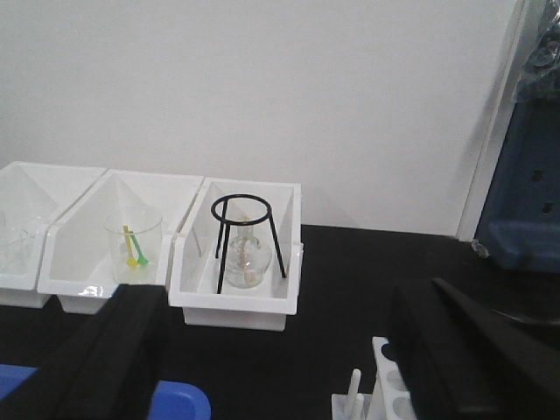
nearer the camera, the surface at x=361, y=171 or the surface at x=94, y=320	the surface at x=94, y=320
straight-line distance the surface at x=361, y=171 to the surface at x=73, y=130	0.491 m
the surface at x=73, y=130 observed depth	0.742 m
